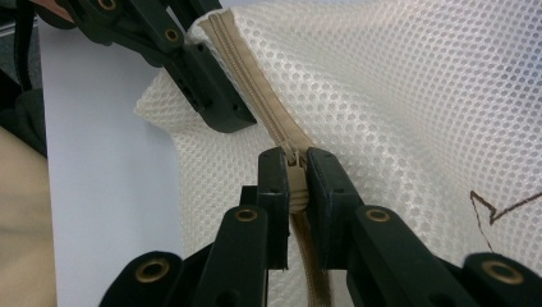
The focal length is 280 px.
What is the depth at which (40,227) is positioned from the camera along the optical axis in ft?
0.665

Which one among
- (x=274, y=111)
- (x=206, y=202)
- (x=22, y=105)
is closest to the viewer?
(x=274, y=111)

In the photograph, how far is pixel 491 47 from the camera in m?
0.152

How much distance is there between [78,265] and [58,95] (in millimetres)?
107

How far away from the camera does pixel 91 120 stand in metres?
0.170

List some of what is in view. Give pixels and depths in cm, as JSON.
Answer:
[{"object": "zipper", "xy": [256, 82], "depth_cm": 9.2}]

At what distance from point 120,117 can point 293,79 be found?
0.413ft

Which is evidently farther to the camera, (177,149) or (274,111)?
(177,149)

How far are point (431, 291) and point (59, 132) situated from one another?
0.659ft

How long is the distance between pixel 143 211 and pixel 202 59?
3.55 inches

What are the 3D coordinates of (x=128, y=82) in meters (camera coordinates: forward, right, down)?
(0.177, -0.091, -0.045)

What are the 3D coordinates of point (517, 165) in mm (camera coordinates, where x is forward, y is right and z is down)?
(138, 124, 6)

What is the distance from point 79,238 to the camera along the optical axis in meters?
0.148

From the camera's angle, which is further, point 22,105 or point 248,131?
point 22,105

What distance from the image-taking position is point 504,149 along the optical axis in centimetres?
14.2

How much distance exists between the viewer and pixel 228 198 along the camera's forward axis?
123mm

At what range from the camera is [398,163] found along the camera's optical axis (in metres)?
0.087

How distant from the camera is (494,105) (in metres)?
0.147
